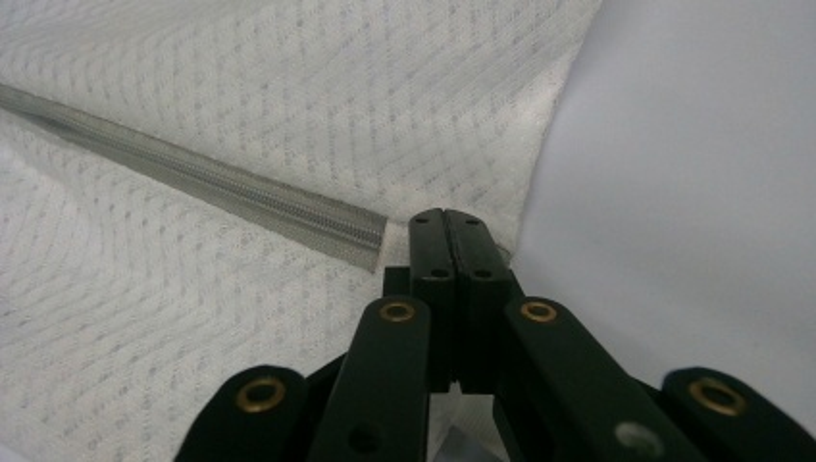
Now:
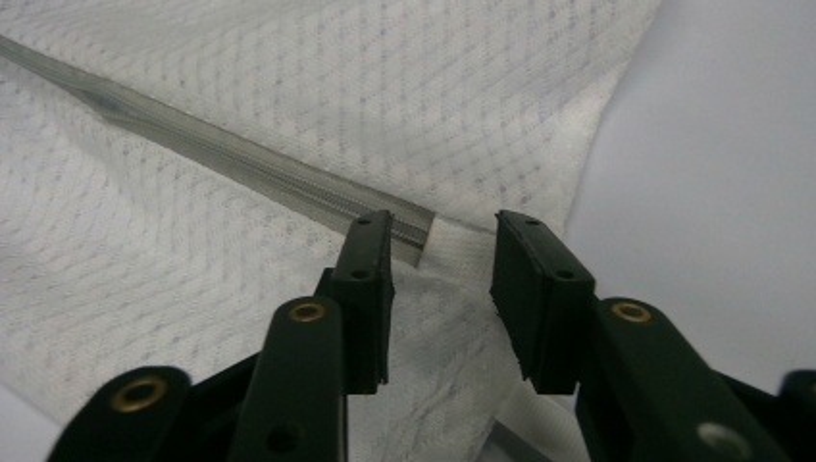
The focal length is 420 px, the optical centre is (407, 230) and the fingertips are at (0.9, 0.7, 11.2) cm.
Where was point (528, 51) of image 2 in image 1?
[475, 42]
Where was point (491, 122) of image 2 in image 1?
[442, 117]
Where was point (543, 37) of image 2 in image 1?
[489, 27]
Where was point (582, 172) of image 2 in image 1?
[536, 163]
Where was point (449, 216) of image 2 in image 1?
[400, 220]
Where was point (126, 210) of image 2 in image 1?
[84, 229]
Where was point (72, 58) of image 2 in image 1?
[15, 81]
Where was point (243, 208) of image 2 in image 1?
[197, 221]
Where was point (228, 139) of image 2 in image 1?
[176, 153]
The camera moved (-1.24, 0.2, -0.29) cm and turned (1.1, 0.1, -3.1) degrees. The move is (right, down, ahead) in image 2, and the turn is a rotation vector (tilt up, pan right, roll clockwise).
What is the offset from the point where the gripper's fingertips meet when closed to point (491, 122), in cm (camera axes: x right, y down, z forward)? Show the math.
Same point in image 1: (442, 117)
Lens distortion: small
Corrected for the turn = (442, 117) rotated by (-1.1, -0.1, 3.1) degrees = (447, 128)
Parallax in x = 447 - 491 = -44 px
Pixels from centre = 447 - 407 = 40 px
Depth = (focal length * move right - pixels from centre * move ahead) / parallax = (420 * (-1.24) - 40 * (-0.29)) / (-44) = (-520.8 - (-11.6)) / (-44) = -509.2 / (-44) = 11.6 cm
Right of the camera = (x - centre x) * depth / focal length = (491 - 407) * 11.6 / 420 = 2.3 cm
Down from the camera = (y - centre y) * depth / focal length = (122 - 230) * 11.6 / 420 = -3.0 cm
From the fingertips = (right, down, depth) - fingertips = (2.3, -3.0, 11.6) - (0.9, 0.7, 11.2) = (1.4, -3.7, 0.4) cm
Would closing now pinch that exact spot? no
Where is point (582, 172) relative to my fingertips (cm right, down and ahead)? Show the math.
Same point in image 1: (536, 163)
Lens distortion: small
Corrected for the turn = (536, 163) rotated by (-1.1, -0.1, 3.1) degrees = (538, 178)
Parallax in x = 538 - 582 = -44 px
Pixels from centre = 538 - 407 = 131 px
Depth = (focal length * move right - pixels from centre * move ahead) / parallax = (420 * (-1.24) - 131 * (-0.29)) / (-44) = (-520.8 - (-37.99)) / (-44) = -482.81 / (-44) = 11.0 cm
Right of the camera = (x - centre x) * depth / focal length = (582 - 407) * 11.0 / 420 = 4.6 cm
Down from the camera = (y - centre y) * depth / focal length = (172 - 230) * 11.0 / 420 = -1.5 cm
From the fingertips = (right, down, depth) - fingertips = (4.6, -1.5, 11.0) - (0.9, 0.7, 11.2) = (3.7, -2.2, -0.2) cm
Would closing now pinch that exact spot? no
